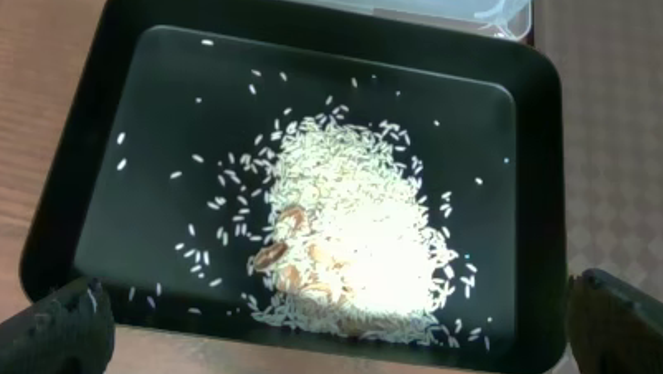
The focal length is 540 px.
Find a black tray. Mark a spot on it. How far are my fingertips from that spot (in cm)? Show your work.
Where the fingertips would meet: pixel (330, 302), depth ≈ 9.5 cm
Black tray: pixel (475, 83), depth ≈ 35.6 cm
Forward = object depth - fingertip depth = 35.6 - 9.5 = 26.1 cm
Right of the fingertips ≈ 9.4 cm
Down from the fingertips ≈ -5.3 cm
Distance = sqrt(forward^2 + right^2 + down^2) = sqrt(26.1^2 + 9.4^2 + (-5.3)^2) = 28.2 cm
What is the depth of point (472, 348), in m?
0.297
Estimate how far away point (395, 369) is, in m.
0.290
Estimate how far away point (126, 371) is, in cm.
27.2
